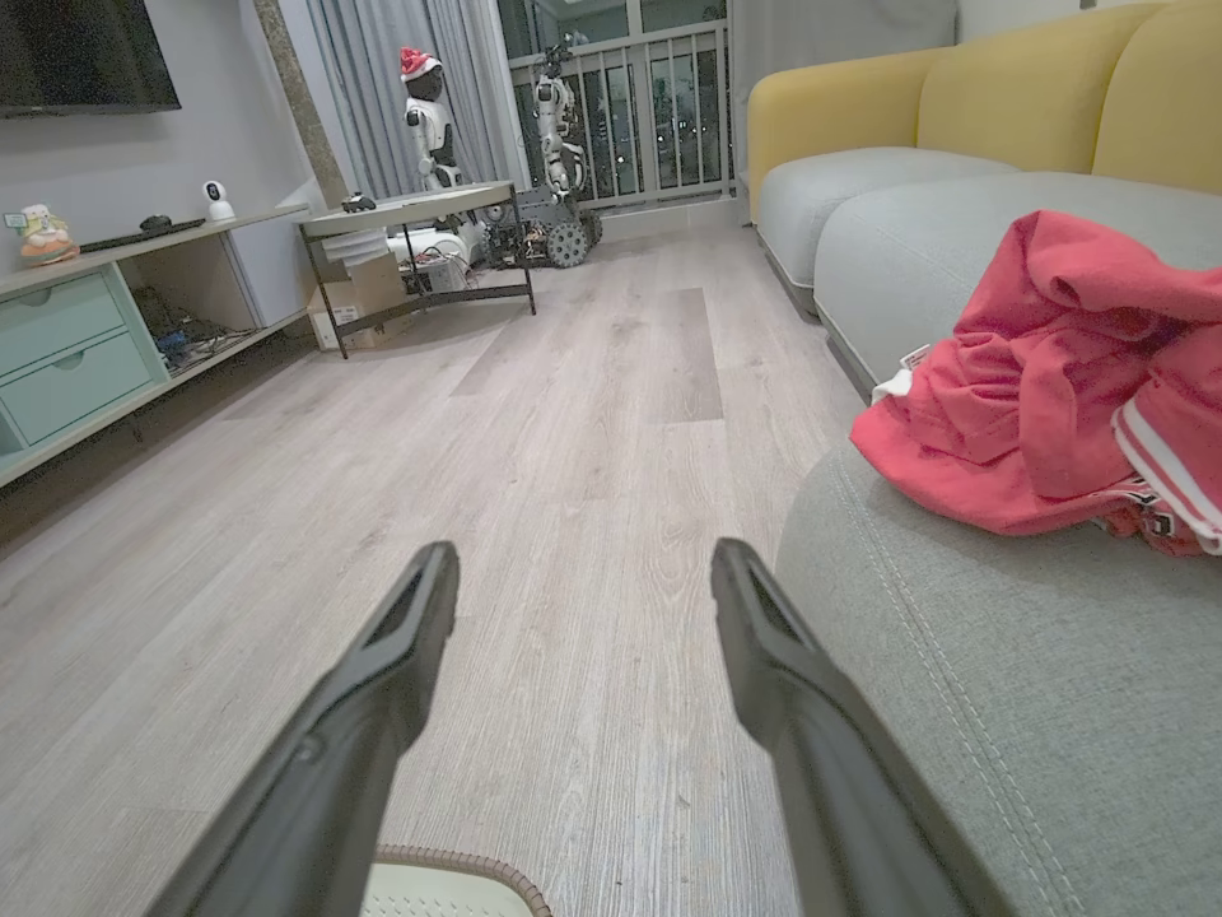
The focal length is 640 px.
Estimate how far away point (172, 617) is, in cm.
104.7
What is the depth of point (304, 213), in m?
2.395
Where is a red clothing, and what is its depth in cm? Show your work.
Pixel: (1125, 367)
Edge pixels: (1106, 514), (1133, 241)
Apparent size = √((1133 − 1106)² + (514 − 241)²) = 274 px
Actual size ≈ 12.6 cm
Distance from the camera = focal length × actual size ÷ apparent size = 640 × 12.6 ÷ 274 = 29.4 cm
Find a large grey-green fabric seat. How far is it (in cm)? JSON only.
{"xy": [1132, 698], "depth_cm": 25.1}
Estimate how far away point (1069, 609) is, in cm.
29.5
